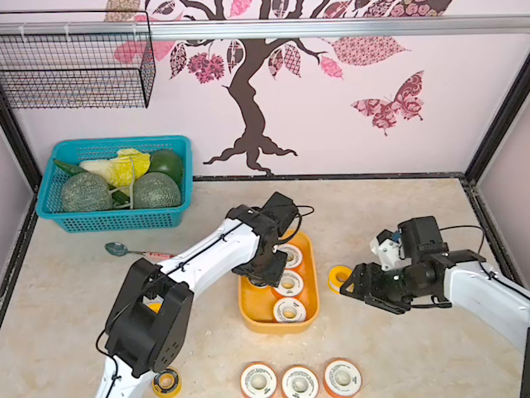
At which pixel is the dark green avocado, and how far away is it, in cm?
(161, 160), 114.9 cm
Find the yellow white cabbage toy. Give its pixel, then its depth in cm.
(122, 170), 112.8 cm
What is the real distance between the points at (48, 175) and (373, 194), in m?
0.821
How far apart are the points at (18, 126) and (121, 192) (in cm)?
29.6
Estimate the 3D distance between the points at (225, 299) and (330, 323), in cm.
23.0
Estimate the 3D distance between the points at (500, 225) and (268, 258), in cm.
71.5
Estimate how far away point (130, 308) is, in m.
0.593
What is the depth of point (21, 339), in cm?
96.0
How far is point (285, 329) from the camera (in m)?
0.941
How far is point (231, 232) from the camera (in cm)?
69.8
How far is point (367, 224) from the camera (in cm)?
114.6
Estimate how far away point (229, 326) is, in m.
0.964
